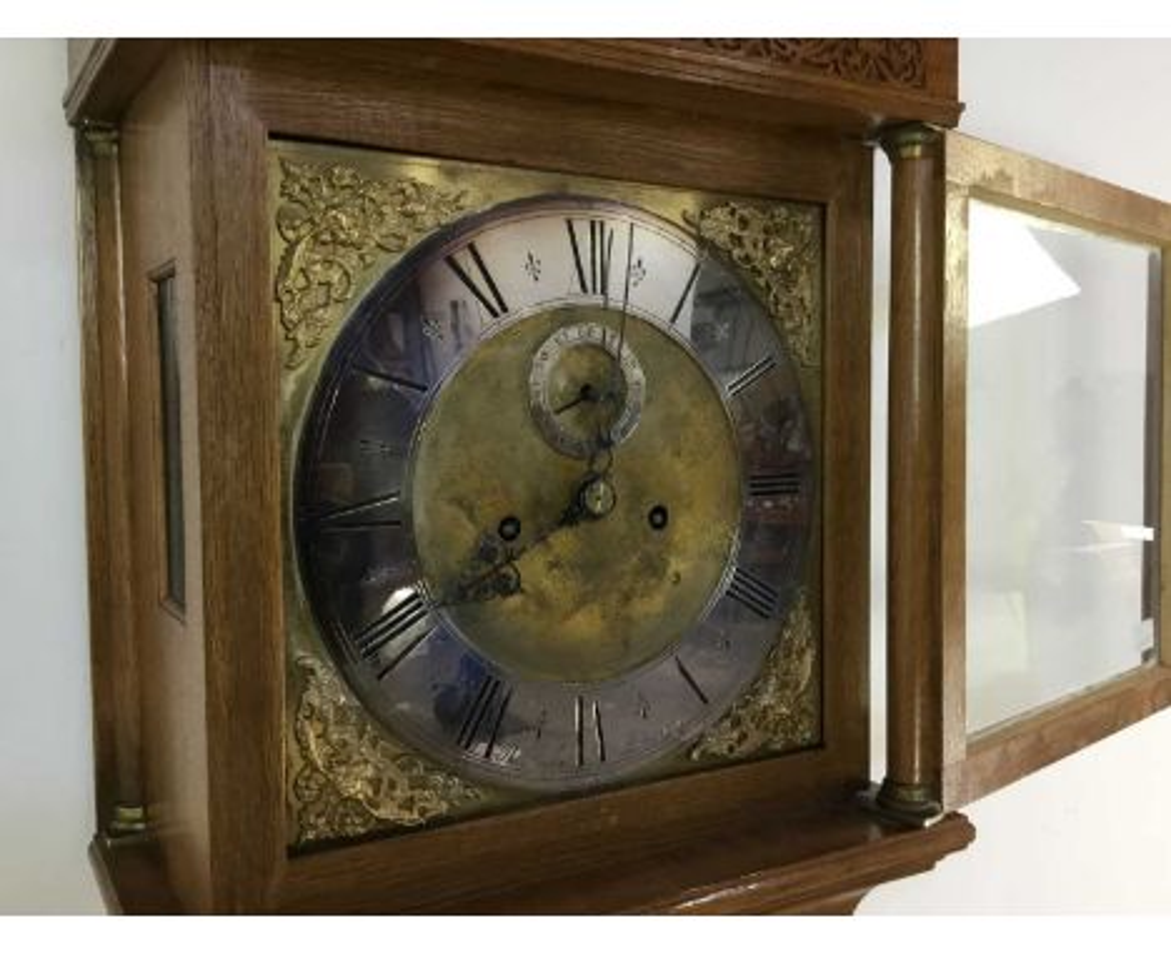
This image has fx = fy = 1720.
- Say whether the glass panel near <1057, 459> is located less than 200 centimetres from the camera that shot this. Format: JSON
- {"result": true}
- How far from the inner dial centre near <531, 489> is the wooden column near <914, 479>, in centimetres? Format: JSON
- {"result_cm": 21.4}
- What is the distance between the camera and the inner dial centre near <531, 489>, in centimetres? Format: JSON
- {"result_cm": 82.5}
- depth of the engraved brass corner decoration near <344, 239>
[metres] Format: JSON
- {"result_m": 0.780}
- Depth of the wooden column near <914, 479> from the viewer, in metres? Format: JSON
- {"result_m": 0.903}
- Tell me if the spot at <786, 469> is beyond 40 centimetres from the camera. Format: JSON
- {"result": true}
